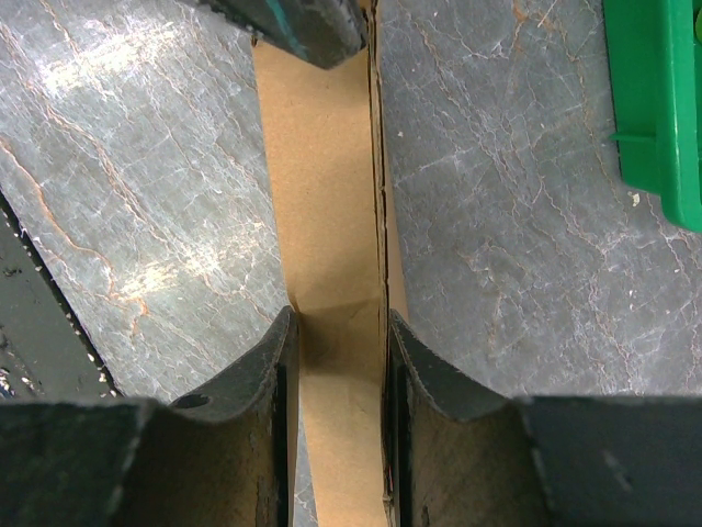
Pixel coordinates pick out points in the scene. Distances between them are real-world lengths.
Prompt: Kindly provide the distance between the spot at <233, 305> and the spot at <239, 206>. Roughly is fine. Don't use digits.
Response: Sixty-two millimetres.

Prompt: What depth does the camera see the spot at <233, 305> at? Roughly is fine. Don't use digits.
Response: Two hundred sixty-six millimetres.

Prompt: Nearer to camera: the spot at <381, 378>, or the spot at <470, 104>?
Response: The spot at <381, 378>.

